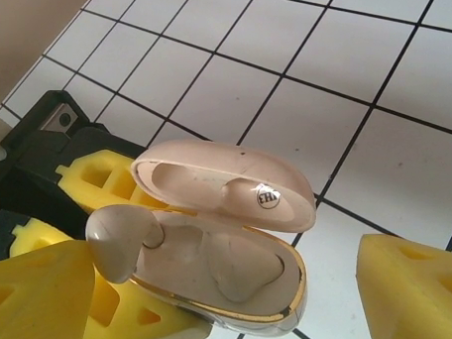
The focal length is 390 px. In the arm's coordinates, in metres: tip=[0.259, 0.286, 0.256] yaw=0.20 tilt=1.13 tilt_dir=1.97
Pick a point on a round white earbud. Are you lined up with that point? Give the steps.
Round white earbud: pixel (119, 229)
Going straight down, the gripper lands at: (241, 271)
Error right in the picture ~ -0.024 m
Error up in the picture ~ 0.008 m
Picture right, in the arm's axes = (cos(yaw), sin(yaw)) = (cos(0.20), sin(0.20)) = (0.980, 0.199)
Picture up, in the arm's axes = (-sin(yaw), cos(yaw)) = (-0.199, 0.980)
Move = error right * picture right + error up * picture up = -0.024 * (0.980, 0.199) + 0.008 * (-0.199, 0.980) = (-0.025, 0.003) m
Goal = tip + move = (0.259, 0.286) + (-0.025, 0.003) = (0.234, 0.289) m
Length of the move = sqrt((-0.025)**2 + 0.003**2) = 0.025 m
Lined up (within 0.02 m)? 0.025 >= 0.02, so no
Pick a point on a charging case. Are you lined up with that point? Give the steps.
Charging case: pixel (231, 189)
Going straight down, the gripper lands at: (241, 271)
Error right in the picture ~ 0.000 m
Error up in the picture ~ 0.021 m
Picture right, in the arm's axes = (cos(yaw), sin(yaw)) = (cos(0.20), sin(0.20)) = (0.980, 0.199)
Picture up, in the arm's axes = (-sin(yaw), cos(yaw)) = (-0.199, 0.980)
Move = error right * picture right + error up * picture up = 0.000 * (0.980, 0.199) + 0.021 * (-0.199, 0.980) = (-0.004, 0.021) m
Goal = tip + move = (0.259, 0.286) + (-0.004, 0.021) = (0.255, 0.307) m
Length of the move = sqrt((-0.004)**2 + 0.021**2) = 0.021 m
Lined up (within 0.02 m)? 0.021 >= 0.02, so no
